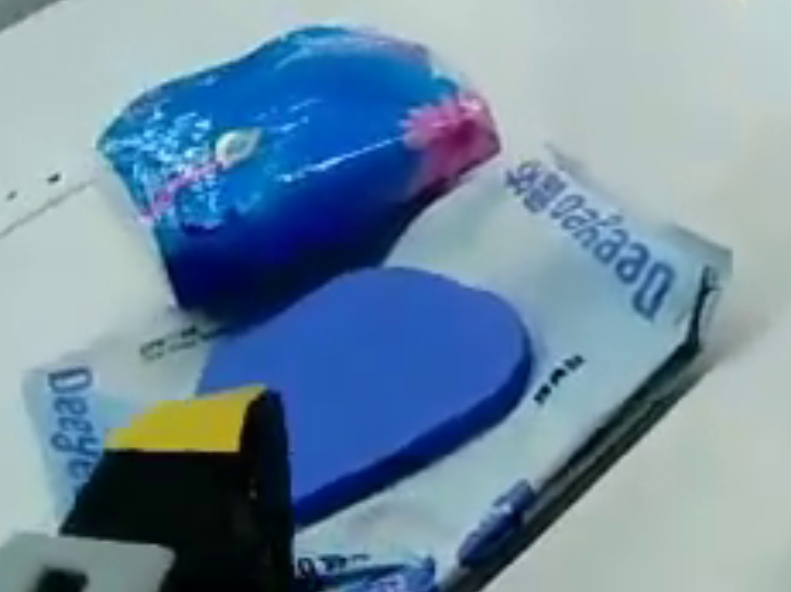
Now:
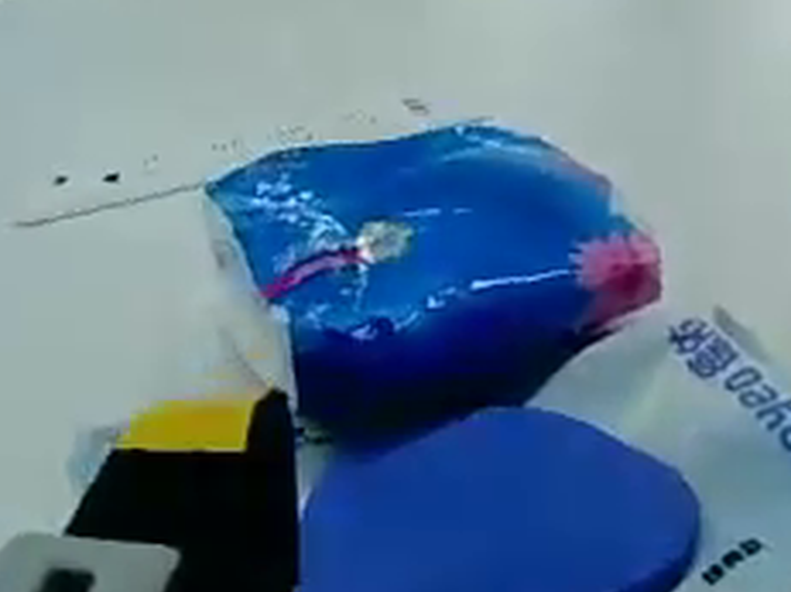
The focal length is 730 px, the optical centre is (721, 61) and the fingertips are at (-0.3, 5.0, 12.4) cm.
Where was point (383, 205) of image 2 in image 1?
[234, 116]
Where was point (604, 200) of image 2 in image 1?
[425, 66]
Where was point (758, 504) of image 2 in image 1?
[579, 321]
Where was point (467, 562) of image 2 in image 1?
[320, 413]
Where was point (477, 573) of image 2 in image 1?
[329, 421]
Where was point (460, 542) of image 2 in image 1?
[315, 396]
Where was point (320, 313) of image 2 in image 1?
[180, 215]
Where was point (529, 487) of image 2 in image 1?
[376, 338]
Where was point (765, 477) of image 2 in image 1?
[585, 294]
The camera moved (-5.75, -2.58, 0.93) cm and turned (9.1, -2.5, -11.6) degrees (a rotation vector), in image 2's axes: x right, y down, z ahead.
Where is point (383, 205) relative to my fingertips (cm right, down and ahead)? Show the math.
Match in image 1: (234, 116)
Lens distortion: too large to triangulate
Depth by eye ≈ 20.7 cm
Right of the camera ≈ -10.5 cm
Down from the camera ≈ 4.5 cm
Offset = (right, down, depth) − fingertips = (-10.5, 4.5, 20.7) − (-0.3, 5.0, 12.4) = (-10.2, -0.5, 8.3) cm
Between the fingers? no
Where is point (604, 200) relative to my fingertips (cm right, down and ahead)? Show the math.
Match in image 1: (425, 66)
Lens distortion: too large to triangulate
Depth by eye ≈ 24.1 cm
Right of the camera = (x − centre x) × depth ÷ focal length = (604 − 721) × 24.1 ÷ 730 = -3.9 cm
Down from the camera = (y − centre y) × depth ÷ focal length = (200 − 61) × 24.1 ÷ 730 = 4.6 cm
Offset = (right, down, depth) − fingertips = (-3.9, 4.6, 24.1) − (-0.3, 5.0, 12.4) = (-3.6, -0.4, 11.7) cm
Between the fingers? no
